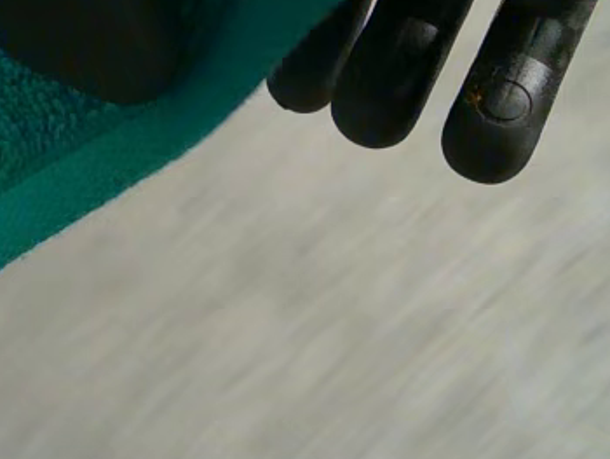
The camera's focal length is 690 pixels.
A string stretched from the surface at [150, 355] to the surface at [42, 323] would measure 8.7 cm.
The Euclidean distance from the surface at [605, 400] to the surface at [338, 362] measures 24.7 cm.
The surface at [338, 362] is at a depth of 58.8 cm.
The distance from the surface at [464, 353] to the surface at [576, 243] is 14.3 cm.
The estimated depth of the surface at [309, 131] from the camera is 59.6 cm.
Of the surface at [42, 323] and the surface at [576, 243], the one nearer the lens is the surface at [42, 323].
